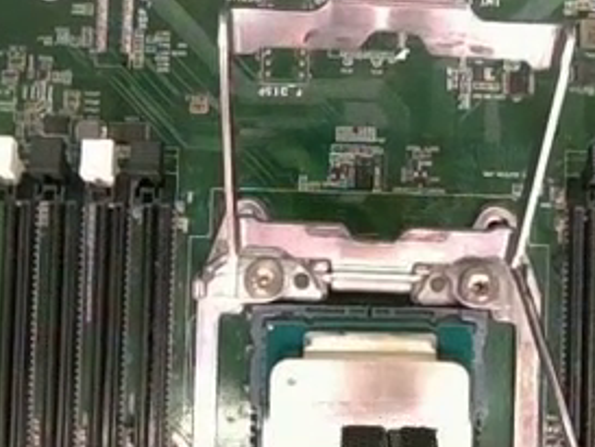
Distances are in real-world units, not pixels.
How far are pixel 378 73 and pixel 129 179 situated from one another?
5.9 centimetres

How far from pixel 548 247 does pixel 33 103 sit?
119 millimetres

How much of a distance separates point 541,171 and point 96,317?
102 millimetres

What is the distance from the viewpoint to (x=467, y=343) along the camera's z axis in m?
0.188

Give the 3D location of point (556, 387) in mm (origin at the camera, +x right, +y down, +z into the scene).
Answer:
(57, 36, 191)

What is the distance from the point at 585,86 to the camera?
7.45 inches

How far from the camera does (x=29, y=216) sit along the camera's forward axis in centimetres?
19.2

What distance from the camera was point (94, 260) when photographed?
19.3 cm

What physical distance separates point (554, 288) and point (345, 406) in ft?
0.174

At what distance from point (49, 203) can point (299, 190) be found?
54 mm

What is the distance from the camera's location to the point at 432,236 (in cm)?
18.5

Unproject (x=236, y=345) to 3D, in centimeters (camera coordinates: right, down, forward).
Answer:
(-1.3, 2.6, 19.3)

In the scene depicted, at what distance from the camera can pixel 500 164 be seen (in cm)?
19.2

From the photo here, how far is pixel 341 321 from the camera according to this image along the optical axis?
0.189 metres

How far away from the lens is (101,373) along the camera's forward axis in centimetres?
19.5

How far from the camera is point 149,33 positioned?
0.632 feet

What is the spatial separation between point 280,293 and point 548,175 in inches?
2.53

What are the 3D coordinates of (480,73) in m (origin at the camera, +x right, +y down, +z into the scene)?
(0.041, -0.034, 0.191)
